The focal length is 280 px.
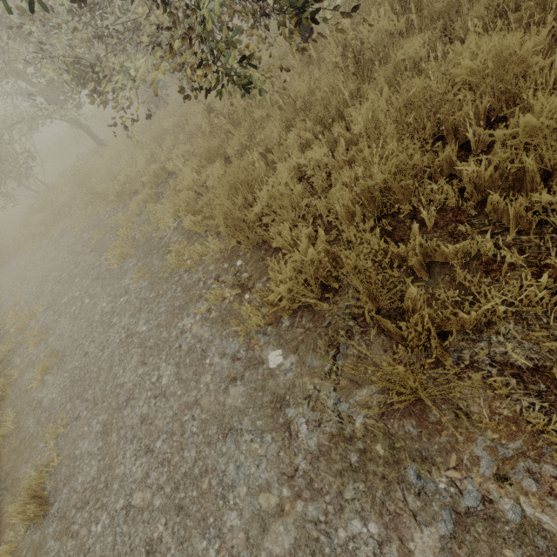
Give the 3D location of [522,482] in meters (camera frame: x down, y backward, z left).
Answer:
(0.95, -1.30, -1.14)

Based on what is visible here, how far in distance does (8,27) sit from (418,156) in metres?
7.14

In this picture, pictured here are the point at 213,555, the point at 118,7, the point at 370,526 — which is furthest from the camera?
the point at 118,7

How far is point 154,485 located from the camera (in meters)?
2.24

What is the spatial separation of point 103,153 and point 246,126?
11.1m

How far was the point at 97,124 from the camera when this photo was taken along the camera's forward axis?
66.2ft

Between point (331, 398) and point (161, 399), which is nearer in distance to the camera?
point (331, 398)

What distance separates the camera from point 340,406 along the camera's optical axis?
1.89 m

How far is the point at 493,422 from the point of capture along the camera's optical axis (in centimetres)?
138

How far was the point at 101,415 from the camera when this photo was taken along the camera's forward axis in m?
3.06

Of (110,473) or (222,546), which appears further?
(110,473)

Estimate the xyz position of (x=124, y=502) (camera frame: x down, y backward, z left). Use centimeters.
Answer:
(184, -229, 127)

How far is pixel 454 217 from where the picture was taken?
229 centimetres

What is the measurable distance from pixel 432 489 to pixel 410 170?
7.19 ft

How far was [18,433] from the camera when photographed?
144 inches

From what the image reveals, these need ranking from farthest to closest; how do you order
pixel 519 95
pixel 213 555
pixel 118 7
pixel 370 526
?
pixel 118 7 > pixel 519 95 > pixel 213 555 > pixel 370 526

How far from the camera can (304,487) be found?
1722 mm

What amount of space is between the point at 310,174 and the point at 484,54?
1.95 metres

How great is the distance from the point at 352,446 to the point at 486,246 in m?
1.64

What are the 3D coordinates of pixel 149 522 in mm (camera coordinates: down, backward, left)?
(1828, -2086, 968)

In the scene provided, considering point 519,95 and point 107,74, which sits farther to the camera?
point 107,74

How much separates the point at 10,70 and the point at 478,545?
1646 cm

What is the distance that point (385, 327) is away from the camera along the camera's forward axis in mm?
1887
